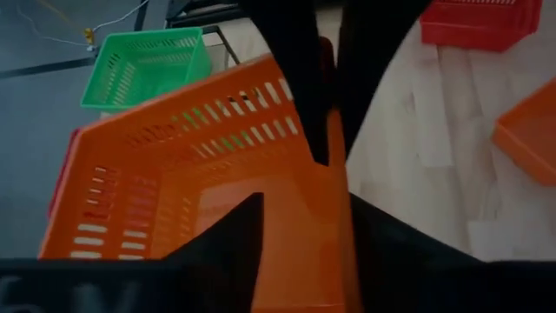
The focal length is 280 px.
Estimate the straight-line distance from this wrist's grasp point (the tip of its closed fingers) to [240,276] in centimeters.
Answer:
4.8

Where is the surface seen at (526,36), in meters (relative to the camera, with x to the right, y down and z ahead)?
(0.382, -0.189, 0.432)

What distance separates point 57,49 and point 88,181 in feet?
8.205

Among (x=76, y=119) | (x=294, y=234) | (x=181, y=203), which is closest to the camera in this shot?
(x=294, y=234)

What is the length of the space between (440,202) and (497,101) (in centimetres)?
17.7

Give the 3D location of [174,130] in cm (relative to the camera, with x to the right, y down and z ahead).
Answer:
(-7.6, -2.0, 20.2)

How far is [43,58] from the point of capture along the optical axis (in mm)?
2038

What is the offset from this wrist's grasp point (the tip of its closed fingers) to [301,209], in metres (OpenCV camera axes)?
(0.006, 0.017, 0.092)

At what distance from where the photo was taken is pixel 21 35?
217.6 centimetres

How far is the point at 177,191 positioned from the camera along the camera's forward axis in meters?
0.237

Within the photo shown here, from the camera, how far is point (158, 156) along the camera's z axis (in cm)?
22.2

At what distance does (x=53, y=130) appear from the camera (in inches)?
71.14

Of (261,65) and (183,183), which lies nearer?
(261,65)

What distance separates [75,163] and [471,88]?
20.03 inches

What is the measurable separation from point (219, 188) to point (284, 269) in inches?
3.42

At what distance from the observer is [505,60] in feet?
1.410

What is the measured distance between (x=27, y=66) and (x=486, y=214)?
2.825m

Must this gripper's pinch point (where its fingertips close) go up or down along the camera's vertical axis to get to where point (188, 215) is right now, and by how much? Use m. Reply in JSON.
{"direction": "down", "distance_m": 0.027}

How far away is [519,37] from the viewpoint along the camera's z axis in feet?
1.361

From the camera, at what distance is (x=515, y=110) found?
1.231 feet

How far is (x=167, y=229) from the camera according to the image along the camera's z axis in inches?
8.85

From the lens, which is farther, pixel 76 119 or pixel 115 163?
pixel 76 119

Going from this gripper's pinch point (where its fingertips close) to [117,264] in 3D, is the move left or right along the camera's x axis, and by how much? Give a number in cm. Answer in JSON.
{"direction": "left", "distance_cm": 3.2}

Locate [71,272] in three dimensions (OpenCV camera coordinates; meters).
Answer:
(-0.025, 0.013, 0.033)

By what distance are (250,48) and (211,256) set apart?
55.3 centimetres

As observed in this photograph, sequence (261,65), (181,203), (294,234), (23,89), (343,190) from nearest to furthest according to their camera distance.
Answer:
1. (343,190)
2. (261,65)
3. (294,234)
4. (181,203)
5. (23,89)
